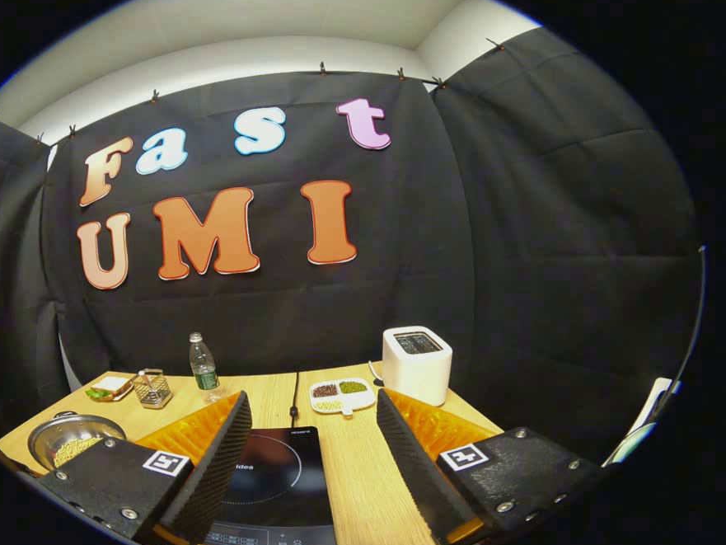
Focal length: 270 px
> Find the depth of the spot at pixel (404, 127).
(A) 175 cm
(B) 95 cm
(B) 95 cm
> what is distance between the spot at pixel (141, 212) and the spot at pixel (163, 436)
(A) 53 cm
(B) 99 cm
(B) 99 cm
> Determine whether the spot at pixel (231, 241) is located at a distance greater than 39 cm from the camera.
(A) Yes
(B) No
(A) Yes
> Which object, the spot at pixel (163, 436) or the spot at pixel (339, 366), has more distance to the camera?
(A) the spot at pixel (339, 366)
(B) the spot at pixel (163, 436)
(A) the spot at pixel (339, 366)
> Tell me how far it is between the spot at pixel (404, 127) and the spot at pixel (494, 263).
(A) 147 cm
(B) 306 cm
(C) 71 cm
(C) 71 cm
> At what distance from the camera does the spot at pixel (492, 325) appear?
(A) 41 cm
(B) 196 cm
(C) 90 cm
(C) 90 cm
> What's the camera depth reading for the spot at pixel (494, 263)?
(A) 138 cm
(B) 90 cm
(B) 90 cm
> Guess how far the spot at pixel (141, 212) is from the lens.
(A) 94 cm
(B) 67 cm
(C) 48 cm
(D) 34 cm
(B) 67 cm
